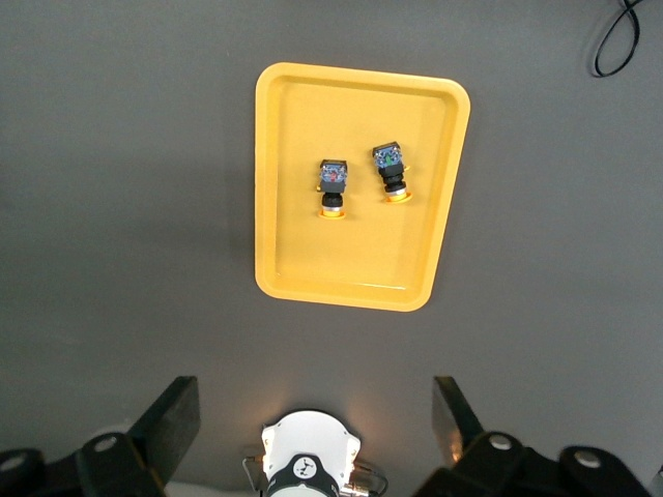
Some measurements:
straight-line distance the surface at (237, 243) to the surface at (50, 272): 32.9 centimetres.
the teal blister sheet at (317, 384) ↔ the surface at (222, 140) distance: Can't see any teal blister sheet.
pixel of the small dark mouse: Not found.
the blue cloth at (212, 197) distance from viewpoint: Blue cloth not visible.
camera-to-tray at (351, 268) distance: 62.3 centimetres.
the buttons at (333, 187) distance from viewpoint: 53.8 centimetres.
